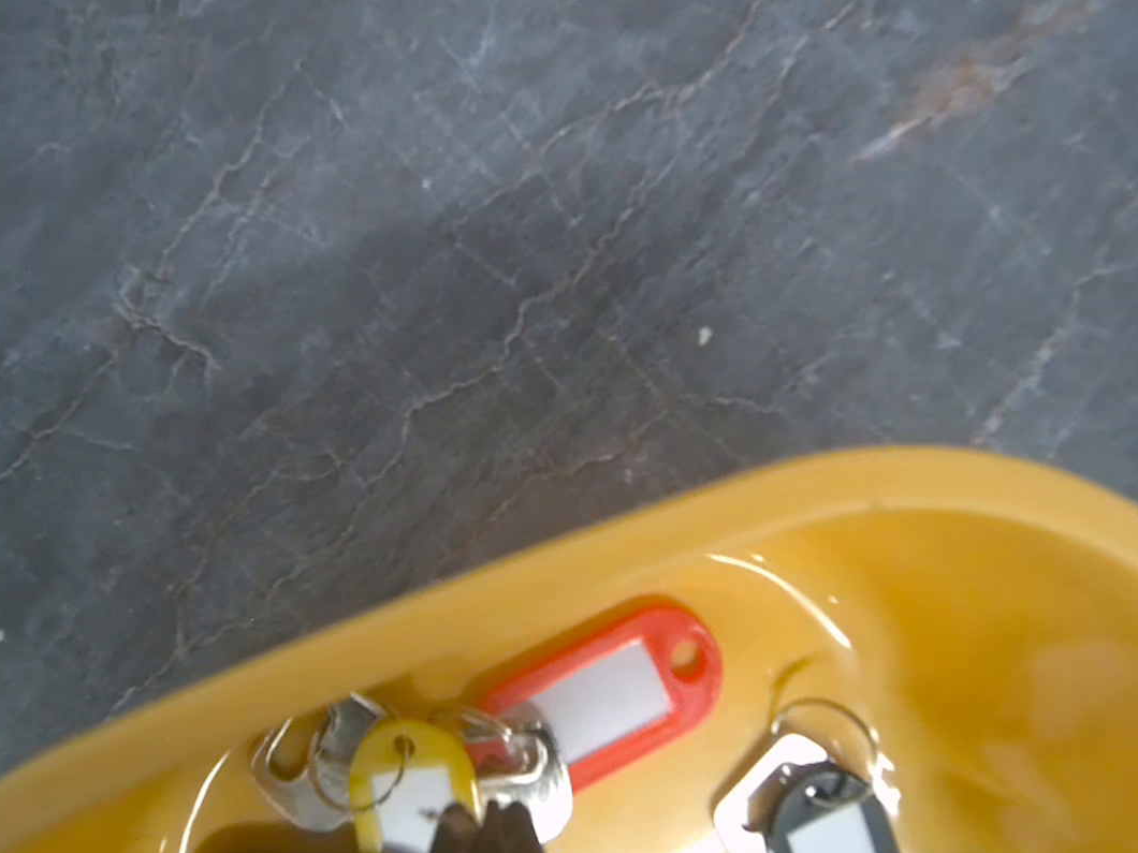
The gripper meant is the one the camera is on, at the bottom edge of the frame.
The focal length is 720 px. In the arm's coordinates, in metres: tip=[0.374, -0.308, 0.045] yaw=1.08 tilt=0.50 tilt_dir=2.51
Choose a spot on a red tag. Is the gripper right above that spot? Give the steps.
Red tag: at (627, 690)
Going straight down, the gripper lands at: (468, 745)
Offset right in the picture ~ 0.028 m
Offset up in the picture ~ 0.007 m
Picture right, in the arm's axes = (cos(yaw), sin(yaw)) = (cos(1.08), sin(1.08)) = (0.471, 0.882)
Picture up, in the arm's axes = (-sin(yaw), cos(yaw)) = (-0.882, 0.471)
Move = offset right * picture right + offset up * picture up = 0.028 * (0.471, 0.882) + 0.007 * (-0.882, 0.471) = (0.007, 0.028) m
New position = tip + move = (0.374, -0.308) + (0.007, 0.028) = (0.381, -0.280) m
Distance to move = sqrt(0.007**2 + 0.028**2) = 0.029 m
Lined up (within 0.02 m)? 0.029 >= 0.02, so no
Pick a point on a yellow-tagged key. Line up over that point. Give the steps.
Yellow-tagged key: at (412, 765)
Going straight down, the gripper lands at: (468, 745)
Offset right in the picture ~ -0.010 m
Offset up in the picture ~ -0.003 m
Picture right, in the arm's axes = (cos(yaw), sin(yaw)) = (cos(1.08), sin(1.08)) = (0.471, 0.882)
Picture up, in the arm's axes = (-sin(yaw), cos(yaw)) = (-0.882, 0.471)
Move = offset right * picture right + offset up * picture up = -0.010 * (0.471, 0.882) + (-0.003) * (-0.882, 0.471) = (-0.002, -0.010) m
New position = tip + move = (0.374, -0.308) + (-0.002, -0.010) = (0.372, -0.318) m
Distance to move = sqrt((-0.002)**2 + (-0.010)**2) = 0.010 m
Lined up before the move (within 0.02 m)? 0.010 < 0.02, so yes
